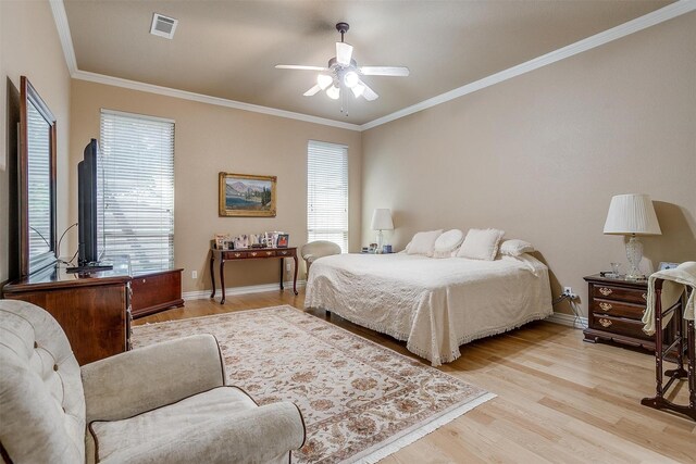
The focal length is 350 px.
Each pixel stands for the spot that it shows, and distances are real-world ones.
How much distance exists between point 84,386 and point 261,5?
9.47 feet

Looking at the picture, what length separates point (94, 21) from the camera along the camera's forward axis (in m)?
3.09

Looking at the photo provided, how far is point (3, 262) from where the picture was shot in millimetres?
1745

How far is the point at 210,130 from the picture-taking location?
5016mm

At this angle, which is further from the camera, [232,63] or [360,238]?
[360,238]

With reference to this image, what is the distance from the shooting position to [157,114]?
15.1ft

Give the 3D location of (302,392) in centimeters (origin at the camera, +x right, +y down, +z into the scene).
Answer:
(-29, 104, 226)

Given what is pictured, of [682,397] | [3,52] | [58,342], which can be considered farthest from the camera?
[682,397]

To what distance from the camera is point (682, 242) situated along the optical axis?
9.65 ft

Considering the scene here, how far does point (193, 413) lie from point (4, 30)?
6.53 ft

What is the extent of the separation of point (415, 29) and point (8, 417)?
142 inches

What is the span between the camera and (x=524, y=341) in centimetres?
324

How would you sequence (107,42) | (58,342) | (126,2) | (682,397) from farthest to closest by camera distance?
(107,42) > (126,2) > (682,397) > (58,342)

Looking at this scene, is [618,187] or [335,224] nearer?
[618,187]

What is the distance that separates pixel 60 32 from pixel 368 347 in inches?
154

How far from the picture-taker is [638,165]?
3.18 metres

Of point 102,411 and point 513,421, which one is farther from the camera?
point 513,421

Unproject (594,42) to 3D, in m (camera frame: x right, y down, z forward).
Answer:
(2.40, -1.84, 3.42)

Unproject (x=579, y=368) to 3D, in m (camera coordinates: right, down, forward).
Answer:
(1.72, 1.02, 2.62)

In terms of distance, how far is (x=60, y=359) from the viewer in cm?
118

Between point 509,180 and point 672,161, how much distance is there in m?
1.46

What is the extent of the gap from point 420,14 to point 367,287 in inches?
95.3

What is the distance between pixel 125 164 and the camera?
14.5 feet
